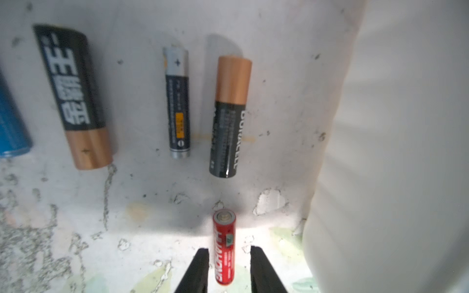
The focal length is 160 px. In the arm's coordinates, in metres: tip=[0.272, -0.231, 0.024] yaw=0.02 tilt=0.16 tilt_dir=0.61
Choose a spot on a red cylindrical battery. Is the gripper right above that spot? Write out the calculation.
Red cylindrical battery: at (223, 217)
Spot straight below the gripper: (229, 248)
Error right in the image ≈ -0.003 m
Error up in the image ≈ 0.017 m
Image right, in the arm's axes = (cos(yaw), sin(yaw)) = (cos(0.02), sin(0.02)) = (1.000, 0.020)
Image up, in the arm's axes = (-sin(yaw), cos(yaw)) = (-0.020, 1.000)
Move = error right * image right + error up * image up = -0.003 * (1.000, 0.020) + 0.017 * (-0.020, 1.000) = (-0.003, 0.017) m
Target = tip + move = (0.272, -0.231) + (-0.003, 0.017) = (0.269, -0.214) m
Length of the move = sqrt((-0.003)^2 + 0.017^2) = 0.017 m
Lined up (within 0.02 m)? 0.017 < 0.02, so yes
